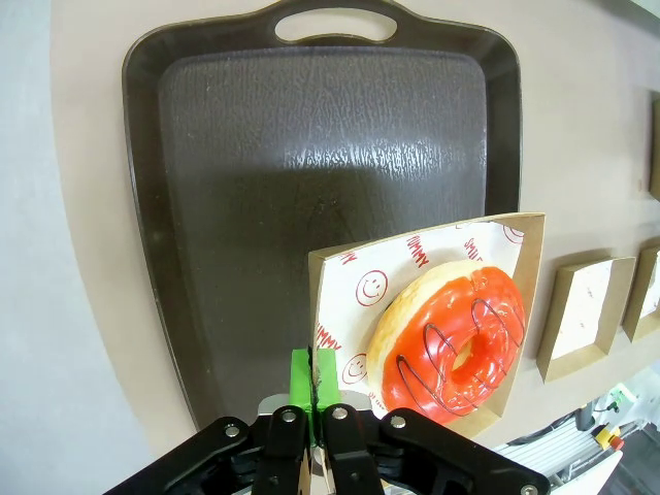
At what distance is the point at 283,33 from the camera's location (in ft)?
0.74

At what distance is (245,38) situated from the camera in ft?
0.71

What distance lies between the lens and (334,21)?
23.0cm

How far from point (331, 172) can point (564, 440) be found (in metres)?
0.96

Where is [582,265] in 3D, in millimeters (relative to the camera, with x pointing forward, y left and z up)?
(346, -279, -14)

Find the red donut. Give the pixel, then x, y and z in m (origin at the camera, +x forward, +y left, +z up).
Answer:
[449, 345], at (0.151, -0.051, -0.040)

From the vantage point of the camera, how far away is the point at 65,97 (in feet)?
0.68

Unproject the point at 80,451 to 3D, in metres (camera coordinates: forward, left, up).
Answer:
(0.320, 0.288, -0.230)

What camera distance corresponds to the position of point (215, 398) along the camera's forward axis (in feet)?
1.01

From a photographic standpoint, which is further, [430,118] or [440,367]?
[430,118]

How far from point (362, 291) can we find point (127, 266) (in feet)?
0.66

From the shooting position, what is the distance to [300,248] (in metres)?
0.28

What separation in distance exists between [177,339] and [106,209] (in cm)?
11.3

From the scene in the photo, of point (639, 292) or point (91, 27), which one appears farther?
point (639, 292)

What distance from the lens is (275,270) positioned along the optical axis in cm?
28.2

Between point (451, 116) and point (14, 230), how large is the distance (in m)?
0.36

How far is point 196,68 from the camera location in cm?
22.3

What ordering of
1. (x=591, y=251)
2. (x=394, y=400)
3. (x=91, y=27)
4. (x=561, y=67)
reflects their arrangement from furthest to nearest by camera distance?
(x=591, y=251)
(x=561, y=67)
(x=91, y=27)
(x=394, y=400)

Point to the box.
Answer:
(535, 268)
